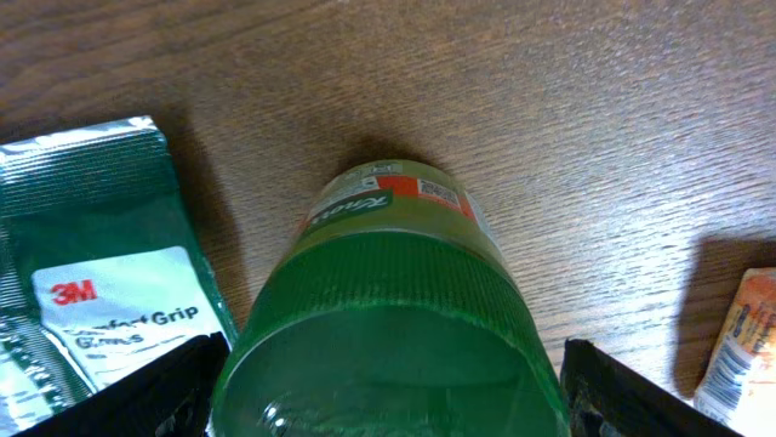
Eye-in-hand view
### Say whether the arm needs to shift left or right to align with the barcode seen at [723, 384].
Right.

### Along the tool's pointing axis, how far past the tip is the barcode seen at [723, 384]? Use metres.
0.041 m.

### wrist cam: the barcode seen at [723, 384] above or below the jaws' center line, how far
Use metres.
Down 0.051 m.

